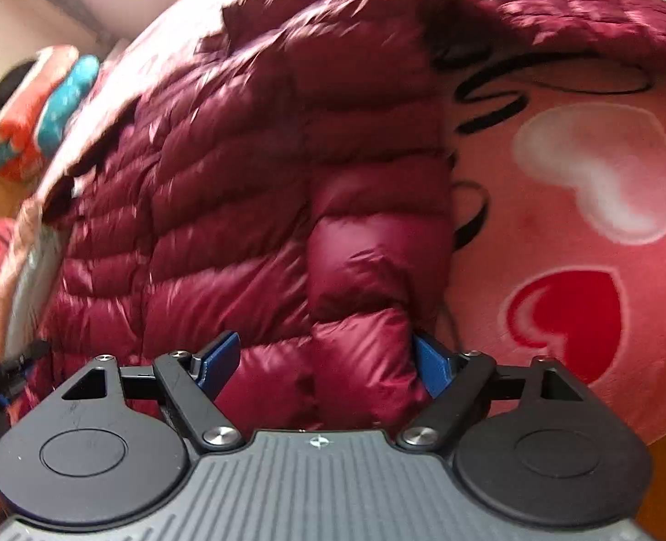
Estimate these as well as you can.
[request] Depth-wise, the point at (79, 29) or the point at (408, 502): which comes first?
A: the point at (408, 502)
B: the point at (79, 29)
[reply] A: the point at (408, 502)
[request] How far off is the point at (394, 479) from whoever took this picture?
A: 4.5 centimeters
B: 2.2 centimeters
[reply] A: 4.5 centimeters
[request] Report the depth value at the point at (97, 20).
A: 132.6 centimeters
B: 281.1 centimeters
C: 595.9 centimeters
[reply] A: 132.6 centimeters
